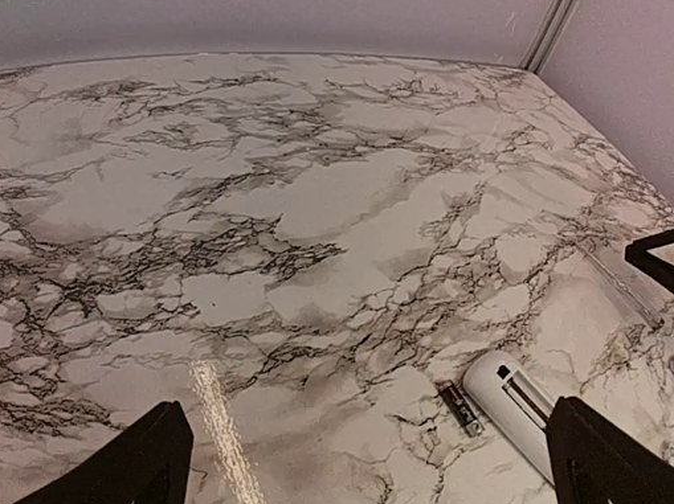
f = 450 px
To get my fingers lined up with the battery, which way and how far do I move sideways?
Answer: 2.3 inches right, more or less.
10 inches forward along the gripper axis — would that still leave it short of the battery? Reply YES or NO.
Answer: NO
